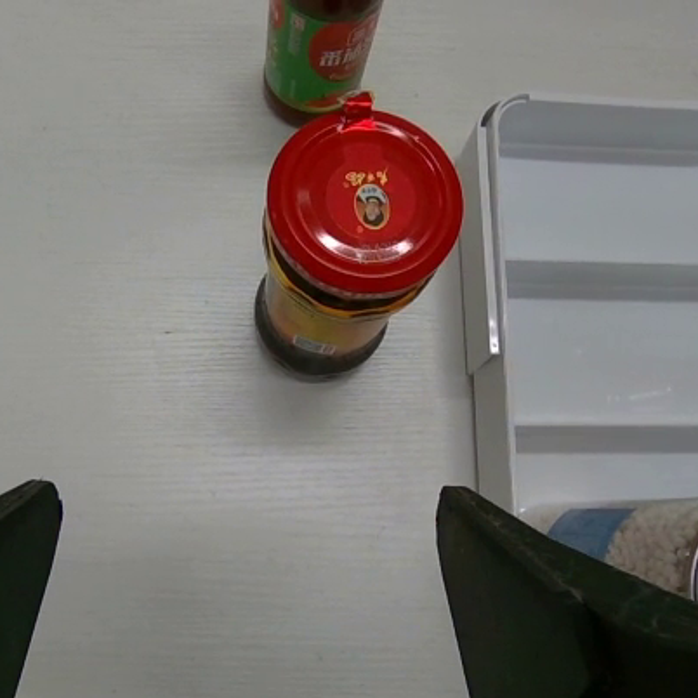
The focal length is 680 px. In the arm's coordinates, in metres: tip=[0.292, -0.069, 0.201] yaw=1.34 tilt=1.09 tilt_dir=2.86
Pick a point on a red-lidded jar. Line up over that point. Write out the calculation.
Red-lidded jar: pixel (363, 195)
Going straight down, the gripper lands at: (225, 536)
Offset right in the picture ≈ 0.041 m
Offset up in the picture ≈ 0.103 m
Picture right, in the arm's axes = (cos(yaw), sin(yaw)) = (cos(1.34), sin(1.34)) = (0.229, 0.973)
Picture up, in the arm's axes = (-sin(yaw), cos(yaw)) = (-0.973, 0.229)
Move = offset right × picture right + offset up × picture up = 0.041 × (0.229, 0.973) + 0.103 × (-0.973, 0.229) = (-0.091, 0.063) m
New position = tip + move = (0.292, -0.069) + (-0.091, 0.063) = (0.201, -0.006) m
Distance to move = √((-0.091)² + 0.063²) = 0.111 m
Lined up before moving (within 0.02 m)? 0.111 ≥ 0.02, so no
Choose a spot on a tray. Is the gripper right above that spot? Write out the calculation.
Tray: pixel (650, 243)
Going straight down, the gripper lands at: (225, 536)
Offset right in the picture ≈ 0.228 m
Offset up in the picture ≈ 0.155 m
Picture right, in the arm's axes = (cos(yaw), sin(yaw)) = (cos(1.34), sin(1.34)) = (0.229, 0.973)
Picture up, in the arm's axes = (-sin(yaw), cos(yaw)) = (-0.973, 0.229)
Move = offset right × picture right + offset up × picture up = 0.228 × (0.229, 0.973) + 0.155 × (-0.973, 0.229) = (-0.099, 0.257) m
New position = tip + move = (0.292, -0.069) + (-0.099, 0.257) = (0.193, 0.188) m
Distance to move = √((-0.099)² + 0.257²) = 0.275 m
Lined up (within 0.02 m)? 0.275 ≥ 0.02, so no
